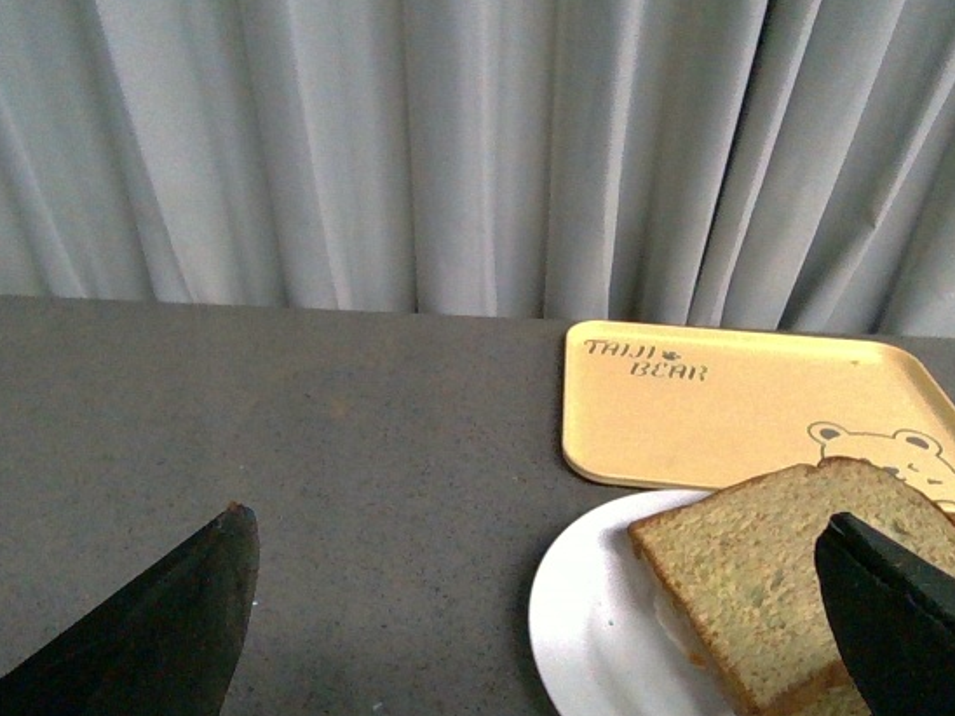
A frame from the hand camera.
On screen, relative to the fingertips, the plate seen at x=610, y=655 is lower.
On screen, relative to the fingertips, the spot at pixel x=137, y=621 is lower.
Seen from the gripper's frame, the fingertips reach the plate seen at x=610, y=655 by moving 6.5 centimetres right, 23.3 centimetres down and 16.4 centimetres forward.
